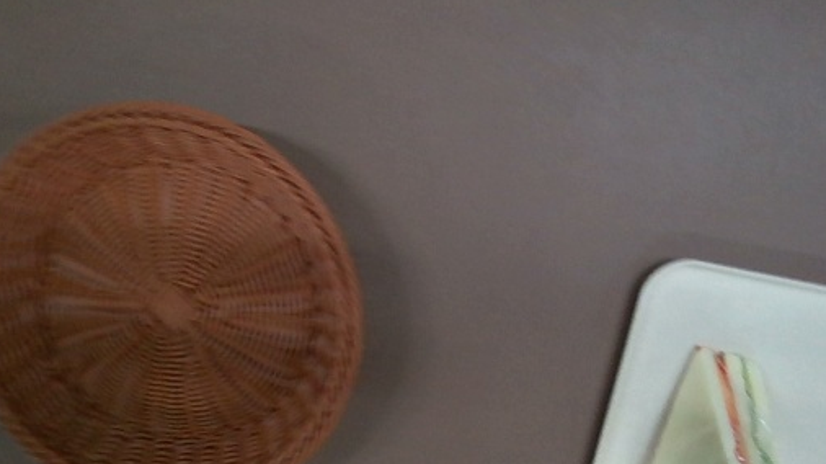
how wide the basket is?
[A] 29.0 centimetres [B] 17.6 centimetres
[A]
